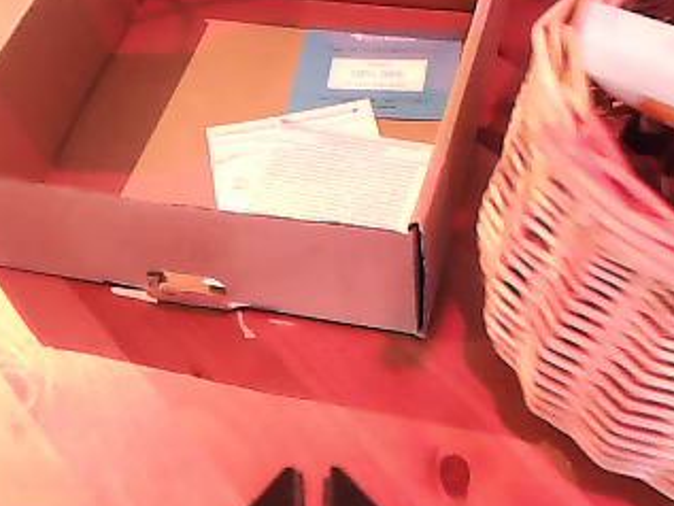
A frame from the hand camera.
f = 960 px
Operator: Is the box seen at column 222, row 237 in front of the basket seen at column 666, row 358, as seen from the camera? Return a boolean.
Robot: False
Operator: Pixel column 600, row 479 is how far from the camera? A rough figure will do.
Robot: ~34 centimetres
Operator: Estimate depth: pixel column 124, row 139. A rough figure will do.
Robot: ~46 centimetres
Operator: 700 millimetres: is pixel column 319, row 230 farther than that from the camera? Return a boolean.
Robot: False
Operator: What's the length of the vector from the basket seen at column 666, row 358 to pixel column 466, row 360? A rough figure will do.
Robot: ~12 centimetres
